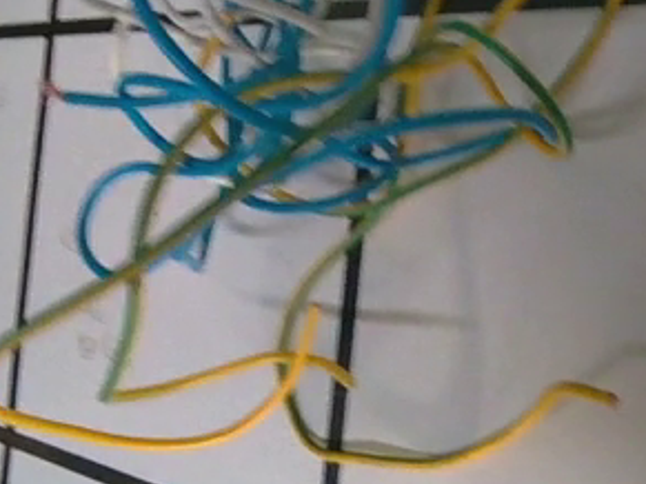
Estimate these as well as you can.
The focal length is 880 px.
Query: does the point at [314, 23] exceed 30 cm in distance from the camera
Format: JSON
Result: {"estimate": false}
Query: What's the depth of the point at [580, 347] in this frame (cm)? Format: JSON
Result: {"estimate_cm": 13.0}
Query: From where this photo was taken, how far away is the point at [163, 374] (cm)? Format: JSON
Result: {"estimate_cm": 18.9}
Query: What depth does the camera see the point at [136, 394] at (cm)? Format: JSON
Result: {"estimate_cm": 18.9}
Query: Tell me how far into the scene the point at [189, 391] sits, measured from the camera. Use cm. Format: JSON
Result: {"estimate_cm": 18.3}
